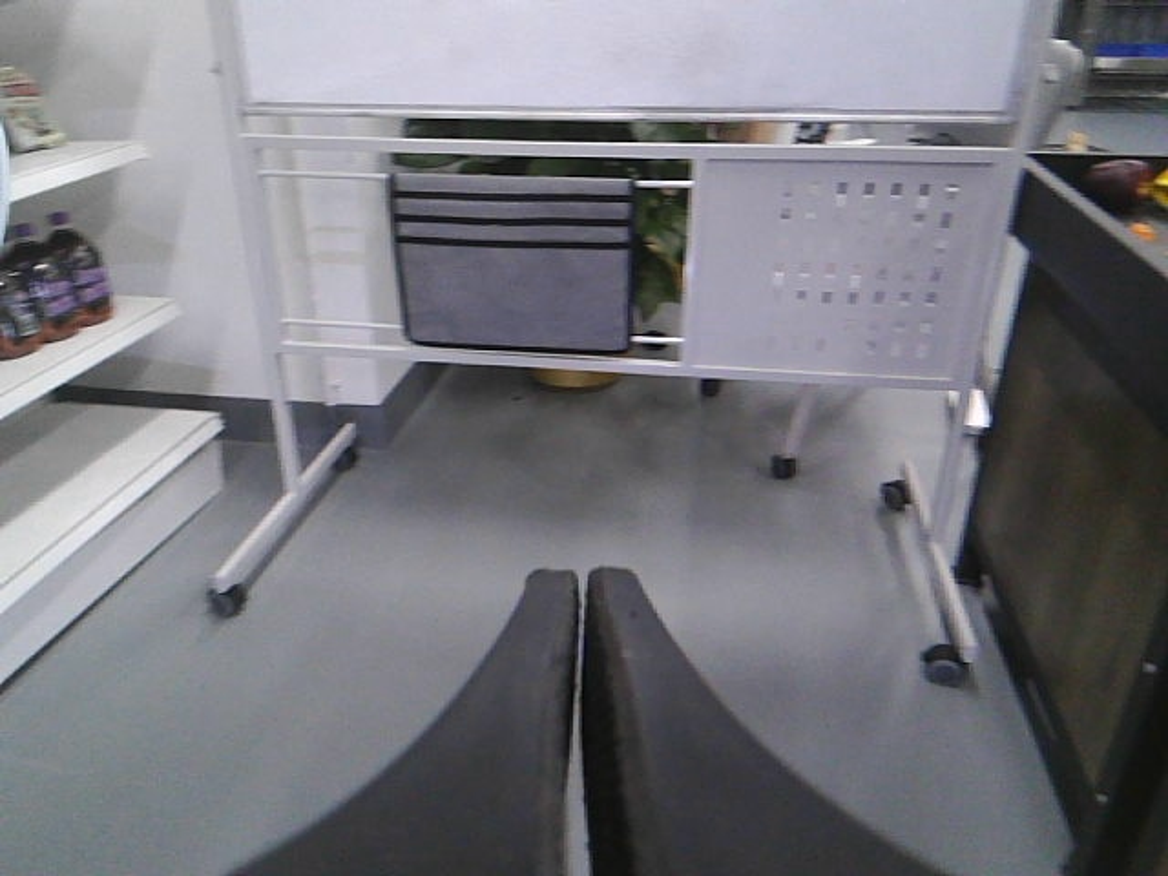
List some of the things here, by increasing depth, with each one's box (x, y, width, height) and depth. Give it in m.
- white rolling whiteboard stand: [208, 0, 847, 615], 1.433 m
- white shelf: [11, 141, 137, 62], 1.444 m
- white shelf: [0, 442, 223, 239], 1.467 m
- gray cloth: [389, 173, 244, 179], 1.485 m
- white shelf: [0, 296, 179, 124], 1.536 m
- dark brown bottle: [0, 223, 80, 118], 1.553 m
- dark brown bottle: [46, 212, 67, 115], 1.590 m
- white shelf: [0, 403, 221, 212], 1.694 m

